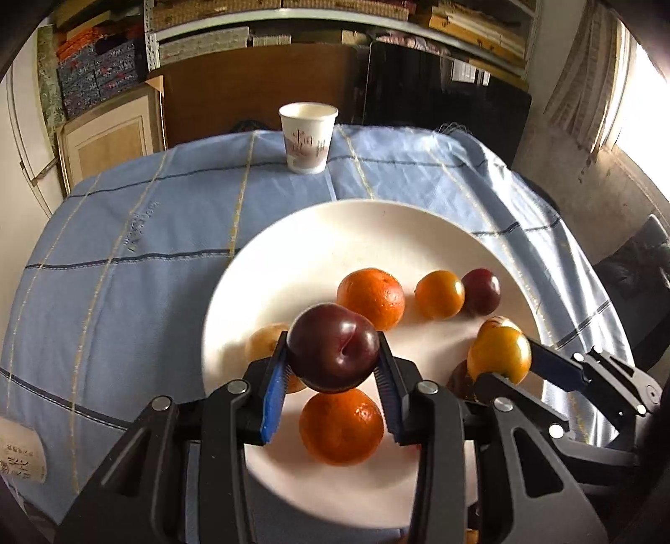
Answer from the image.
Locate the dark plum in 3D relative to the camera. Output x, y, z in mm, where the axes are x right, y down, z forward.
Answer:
1, 27, 94
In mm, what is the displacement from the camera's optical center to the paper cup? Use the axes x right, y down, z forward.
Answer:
-26, -165, 277
